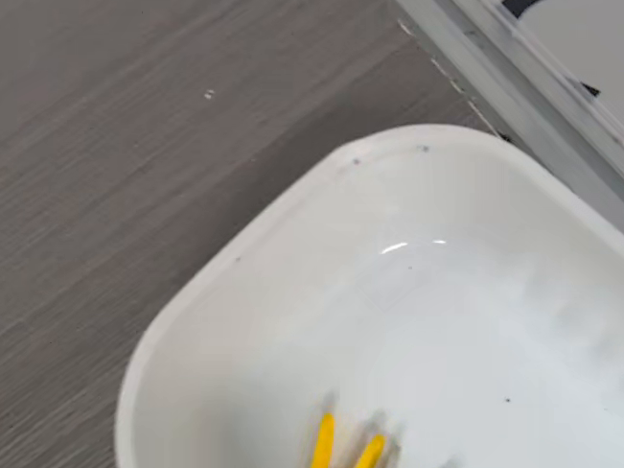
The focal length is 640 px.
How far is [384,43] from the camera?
1.055 feet

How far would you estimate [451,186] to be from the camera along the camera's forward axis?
0.235 meters

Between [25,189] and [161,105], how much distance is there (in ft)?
0.253

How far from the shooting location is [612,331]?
0.225 metres

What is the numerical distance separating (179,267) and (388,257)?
9.4cm

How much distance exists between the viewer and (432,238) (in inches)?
10.21

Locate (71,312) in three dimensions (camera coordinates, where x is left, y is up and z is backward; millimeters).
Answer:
(109, -34, -286)

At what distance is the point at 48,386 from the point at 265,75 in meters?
0.170

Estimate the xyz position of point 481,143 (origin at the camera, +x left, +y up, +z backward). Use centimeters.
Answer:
(-5.5, 2.7, -21.7)

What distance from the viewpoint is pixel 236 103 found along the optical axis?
31.8cm

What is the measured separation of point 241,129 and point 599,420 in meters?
0.194

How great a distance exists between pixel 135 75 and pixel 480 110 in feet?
0.565

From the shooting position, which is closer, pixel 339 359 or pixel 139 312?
pixel 339 359

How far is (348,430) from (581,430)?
8.6 centimetres

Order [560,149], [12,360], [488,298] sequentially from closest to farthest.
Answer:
[488,298] < [12,360] < [560,149]

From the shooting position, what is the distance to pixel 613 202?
305 mm

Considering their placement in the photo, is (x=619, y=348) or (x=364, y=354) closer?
(x=619, y=348)

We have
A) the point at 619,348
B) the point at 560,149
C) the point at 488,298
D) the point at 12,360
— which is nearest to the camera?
the point at 619,348

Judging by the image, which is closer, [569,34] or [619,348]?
[619,348]

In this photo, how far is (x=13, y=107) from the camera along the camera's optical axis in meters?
0.336

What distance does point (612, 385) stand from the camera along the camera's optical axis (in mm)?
233

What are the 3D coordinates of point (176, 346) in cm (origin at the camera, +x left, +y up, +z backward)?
(4.6, -3.6, -21.5)

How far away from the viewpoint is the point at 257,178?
0.300 metres
